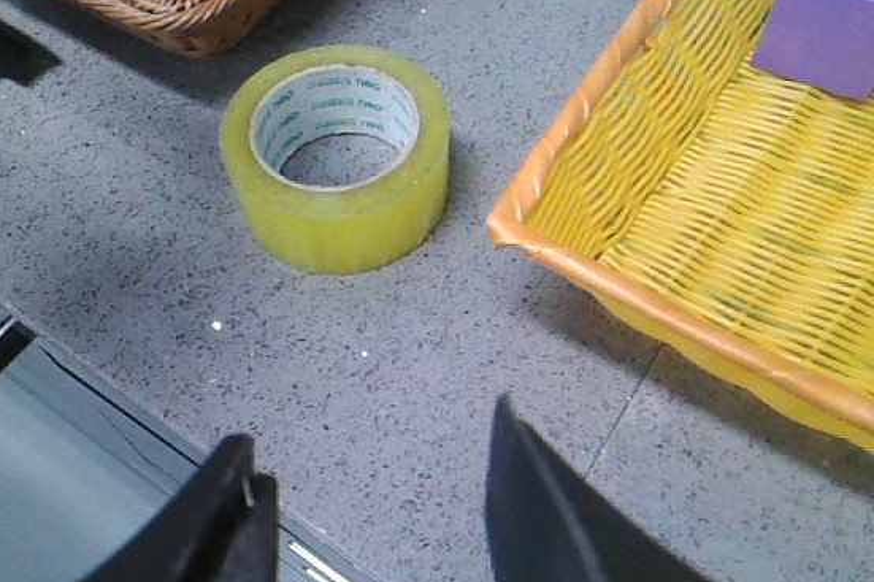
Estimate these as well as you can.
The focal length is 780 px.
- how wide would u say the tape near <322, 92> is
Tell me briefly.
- Side to side, the width of the tape near <322, 92> is about 0.103 m.
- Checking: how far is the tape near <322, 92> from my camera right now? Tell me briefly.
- Relative to the camera, the tape near <322, 92> sits at a depth of 0.408 m.
